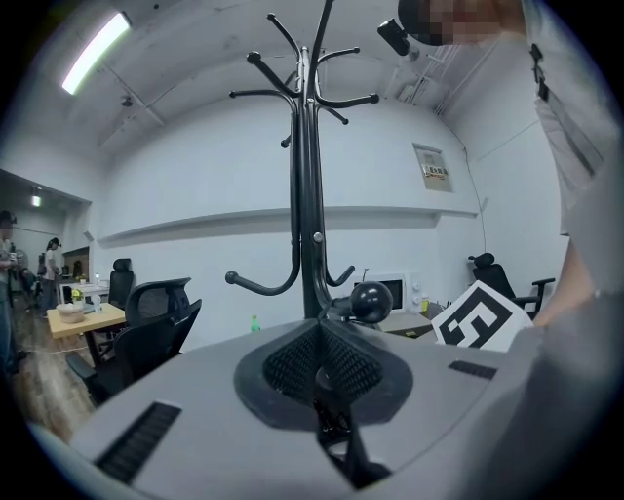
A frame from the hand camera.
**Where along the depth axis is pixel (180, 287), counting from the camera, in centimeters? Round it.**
~47 cm

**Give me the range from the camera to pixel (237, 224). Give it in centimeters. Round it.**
~120 cm

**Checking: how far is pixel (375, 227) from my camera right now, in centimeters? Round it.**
~122 cm

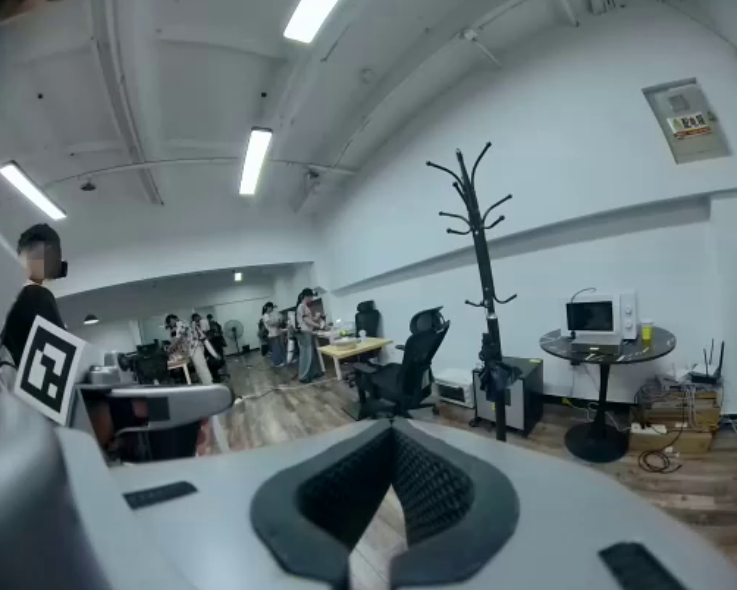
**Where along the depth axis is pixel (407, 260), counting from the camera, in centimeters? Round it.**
~248 cm

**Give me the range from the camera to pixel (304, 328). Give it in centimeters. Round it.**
~337 cm

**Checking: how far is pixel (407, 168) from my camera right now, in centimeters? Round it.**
~229 cm

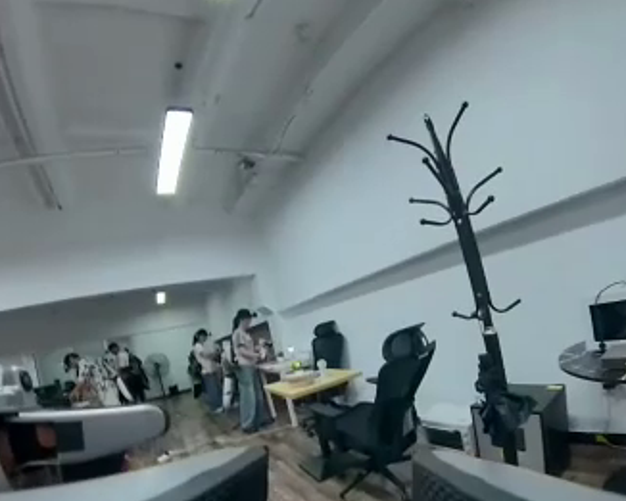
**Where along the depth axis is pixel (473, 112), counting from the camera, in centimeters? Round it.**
~165 cm

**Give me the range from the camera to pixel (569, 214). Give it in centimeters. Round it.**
~128 cm

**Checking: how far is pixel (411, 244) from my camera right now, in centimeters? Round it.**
~213 cm

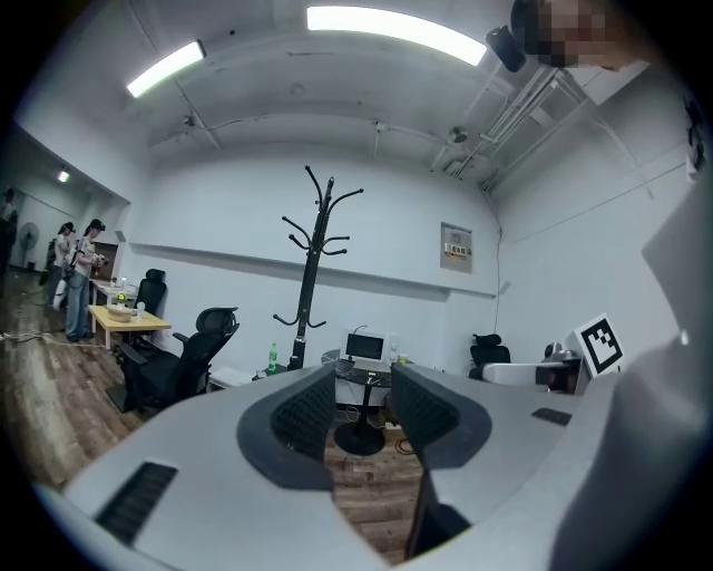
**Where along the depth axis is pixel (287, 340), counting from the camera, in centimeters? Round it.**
~156 cm

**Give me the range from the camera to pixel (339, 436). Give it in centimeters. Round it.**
~112 cm

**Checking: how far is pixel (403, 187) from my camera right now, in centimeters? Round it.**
~178 cm

